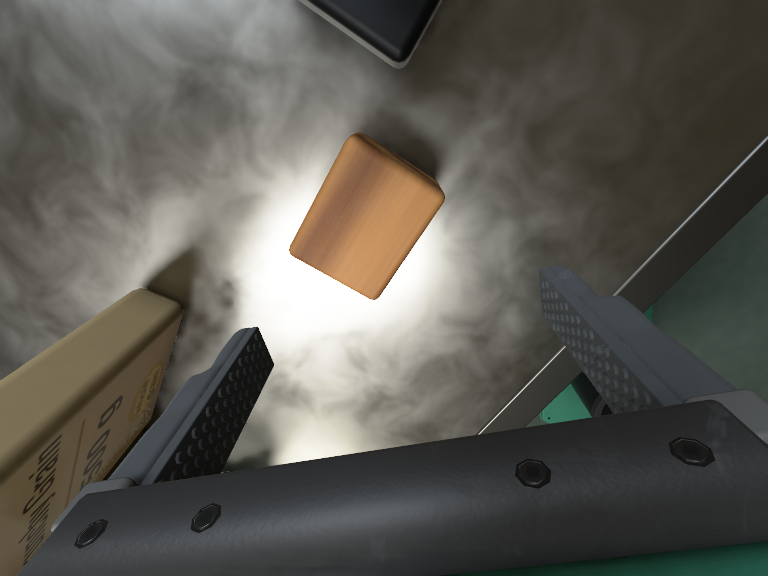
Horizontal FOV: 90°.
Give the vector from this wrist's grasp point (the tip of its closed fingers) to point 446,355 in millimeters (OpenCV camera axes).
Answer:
(59, 56, 240)

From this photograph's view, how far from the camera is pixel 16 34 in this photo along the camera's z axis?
283 mm

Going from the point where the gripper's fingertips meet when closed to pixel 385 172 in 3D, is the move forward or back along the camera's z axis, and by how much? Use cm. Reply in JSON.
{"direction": "forward", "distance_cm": 10.7}

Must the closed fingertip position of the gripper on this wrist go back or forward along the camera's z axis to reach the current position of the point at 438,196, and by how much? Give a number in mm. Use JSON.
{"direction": "forward", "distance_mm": 113}

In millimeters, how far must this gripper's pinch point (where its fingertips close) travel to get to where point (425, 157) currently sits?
201

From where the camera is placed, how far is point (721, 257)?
114.7 centimetres

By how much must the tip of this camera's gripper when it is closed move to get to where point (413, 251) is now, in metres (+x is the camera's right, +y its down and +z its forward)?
(0.022, -0.046, 0.193)

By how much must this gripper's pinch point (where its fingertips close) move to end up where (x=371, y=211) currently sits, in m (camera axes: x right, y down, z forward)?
(-0.014, -0.067, 0.118)

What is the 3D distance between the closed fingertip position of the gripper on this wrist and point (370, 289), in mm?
145

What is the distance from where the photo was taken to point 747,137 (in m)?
0.298

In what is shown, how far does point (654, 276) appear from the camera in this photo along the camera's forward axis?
34.7cm

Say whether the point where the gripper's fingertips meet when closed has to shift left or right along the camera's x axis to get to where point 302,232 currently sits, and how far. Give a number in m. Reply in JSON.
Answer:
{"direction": "left", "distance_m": 0.065}

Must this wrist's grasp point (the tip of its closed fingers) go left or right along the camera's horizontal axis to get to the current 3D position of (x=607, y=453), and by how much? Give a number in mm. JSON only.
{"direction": "right", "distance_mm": 26}

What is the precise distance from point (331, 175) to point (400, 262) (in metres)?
0.080

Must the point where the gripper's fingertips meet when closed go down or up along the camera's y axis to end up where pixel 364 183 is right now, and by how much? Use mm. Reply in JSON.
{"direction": "up", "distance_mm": 85}

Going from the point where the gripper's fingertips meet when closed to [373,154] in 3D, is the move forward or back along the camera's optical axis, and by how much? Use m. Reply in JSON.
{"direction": "forward", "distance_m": 0.103}

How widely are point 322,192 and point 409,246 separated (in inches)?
2.88

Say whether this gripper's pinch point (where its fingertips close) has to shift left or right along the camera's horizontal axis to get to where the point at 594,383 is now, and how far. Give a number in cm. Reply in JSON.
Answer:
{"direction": "right", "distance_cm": 5.5}

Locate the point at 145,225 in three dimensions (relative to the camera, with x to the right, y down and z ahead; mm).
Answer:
(-214, -56, 342)

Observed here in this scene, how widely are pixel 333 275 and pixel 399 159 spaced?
10.0cm
